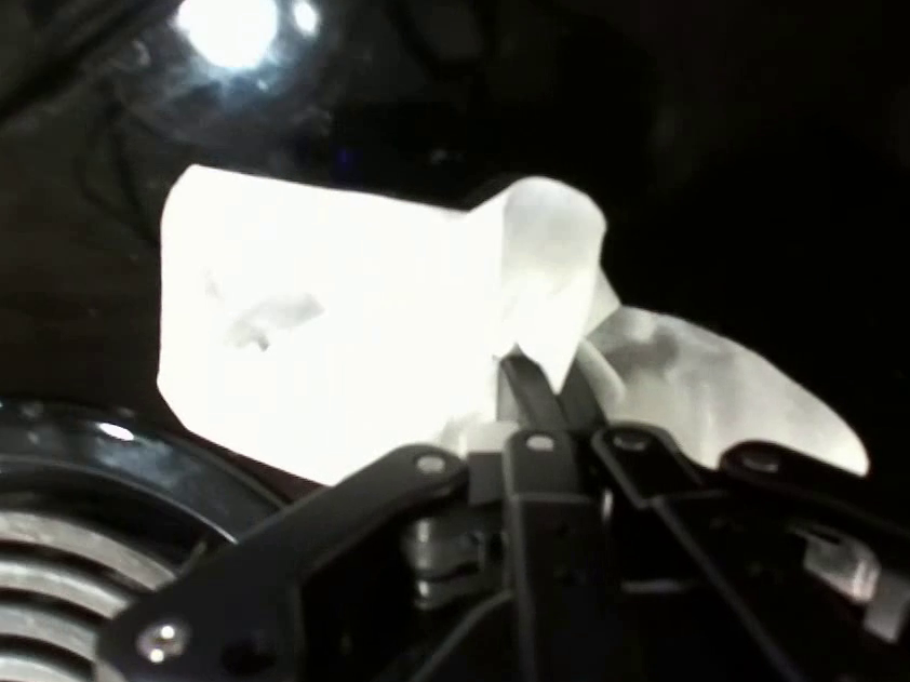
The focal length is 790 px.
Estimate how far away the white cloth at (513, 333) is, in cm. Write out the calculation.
Physical size ≈ 12.2 cm
Endpoints: (162, 321), (732, 341)
Apparent size = sqrt((732 - 162)^2 + (341 - 321)^2) = 570 px
Distance = focal length * physical size / apparent size = 790 * 12.2 / 570 = 16.9 cm
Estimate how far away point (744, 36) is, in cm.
15.7
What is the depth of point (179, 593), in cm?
9.2
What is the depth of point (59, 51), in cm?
16.1
